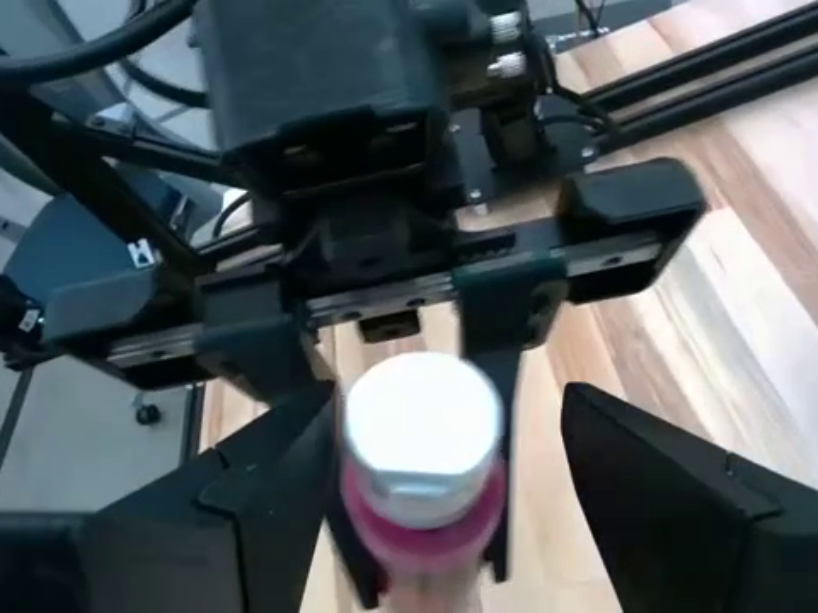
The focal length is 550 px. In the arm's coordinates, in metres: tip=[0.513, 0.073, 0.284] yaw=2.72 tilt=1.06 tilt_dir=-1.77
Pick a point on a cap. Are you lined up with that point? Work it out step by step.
Cap: at (421, 418)
Going straight down, the gripper lands at: (452, 403)
Error right in the image ≈ -0.003 m
Error up in the image ≈ -0.009 m
Image right, in the arm's axes = (cos(yaw), sin(yaw)) = (cos(2.72), sin(2.72)) = (-0.912, 0.409)
Image up, in the arm's axes = (-sin(yaw), cos(yaw)) = (-0.409, -0.912)
Move = error right × image right + error up × image up = -0.003 × (-0.912, 0.409) + (-0.009) × (-0.409, -0.912) = (0.006, 0.007) m
Goal = tip + move = (0.513, 0.073) + (0.006, 0.007) = (0.519, 0.080) m
Length of the move = √(0.006² + 0.007²) = 0.009 m
Lined up (within 0.02 m)? 0.009 < 0.02, so yes
